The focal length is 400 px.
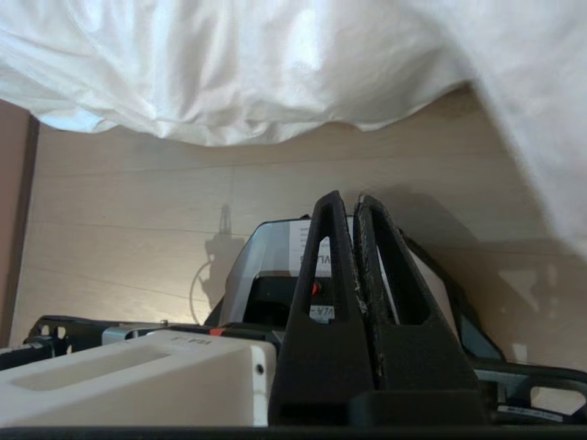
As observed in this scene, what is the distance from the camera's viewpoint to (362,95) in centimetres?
39.8

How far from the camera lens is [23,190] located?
6.132ft

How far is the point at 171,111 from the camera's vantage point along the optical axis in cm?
51.2

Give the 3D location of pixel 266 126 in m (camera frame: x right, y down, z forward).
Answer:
(-0.034, -0.119, 0.506)

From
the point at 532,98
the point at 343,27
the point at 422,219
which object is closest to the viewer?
the point at 532,98

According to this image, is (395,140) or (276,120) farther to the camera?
(395,140)

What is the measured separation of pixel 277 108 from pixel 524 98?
0.296 m

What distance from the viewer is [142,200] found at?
1415 millimetres

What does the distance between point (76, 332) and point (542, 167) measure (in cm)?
62.7

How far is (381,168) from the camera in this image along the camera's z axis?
2.827ft

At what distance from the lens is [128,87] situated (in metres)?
0.534

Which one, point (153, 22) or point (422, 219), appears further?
point (422, 219)

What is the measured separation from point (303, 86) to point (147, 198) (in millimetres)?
1108

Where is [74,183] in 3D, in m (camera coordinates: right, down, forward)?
(-0.892, -0.151, 1.684)

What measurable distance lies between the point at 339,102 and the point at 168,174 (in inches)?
40.30

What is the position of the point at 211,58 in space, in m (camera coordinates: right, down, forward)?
(-0.096, -0.189, 0.472)

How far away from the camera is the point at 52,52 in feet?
1.797

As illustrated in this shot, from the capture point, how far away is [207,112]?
518 mm

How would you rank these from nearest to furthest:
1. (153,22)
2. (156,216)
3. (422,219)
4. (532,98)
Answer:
(532,98) < (153,22) < (422,219) < (156,216)

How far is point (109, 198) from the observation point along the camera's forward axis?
153.9 centimetres

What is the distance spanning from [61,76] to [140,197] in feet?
2.954

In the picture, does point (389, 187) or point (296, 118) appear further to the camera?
point (389, 187)

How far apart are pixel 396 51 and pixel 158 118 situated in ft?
1.082
